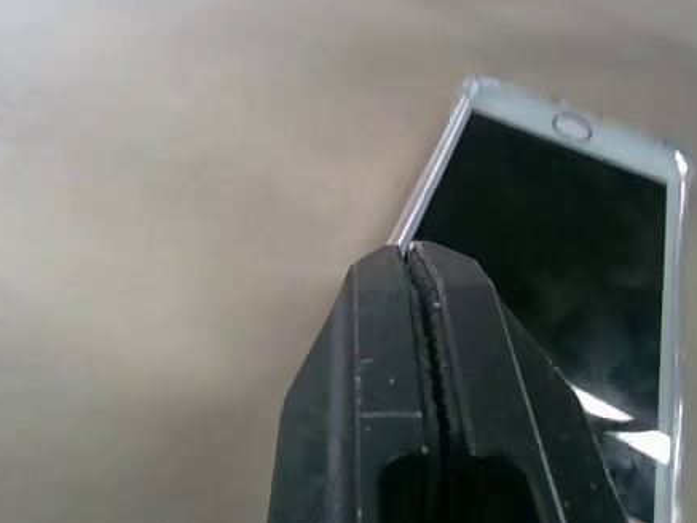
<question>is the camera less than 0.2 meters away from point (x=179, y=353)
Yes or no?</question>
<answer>Yes.</answer>
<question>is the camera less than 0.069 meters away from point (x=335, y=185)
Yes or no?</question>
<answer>No.</answer>
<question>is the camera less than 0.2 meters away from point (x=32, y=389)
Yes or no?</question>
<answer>Yes.</answer>
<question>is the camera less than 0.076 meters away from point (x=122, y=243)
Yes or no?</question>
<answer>No.</answer>
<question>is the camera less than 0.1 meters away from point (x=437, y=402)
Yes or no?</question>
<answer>Yes.</answer>
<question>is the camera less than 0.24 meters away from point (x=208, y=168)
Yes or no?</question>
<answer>Yes.</answer>
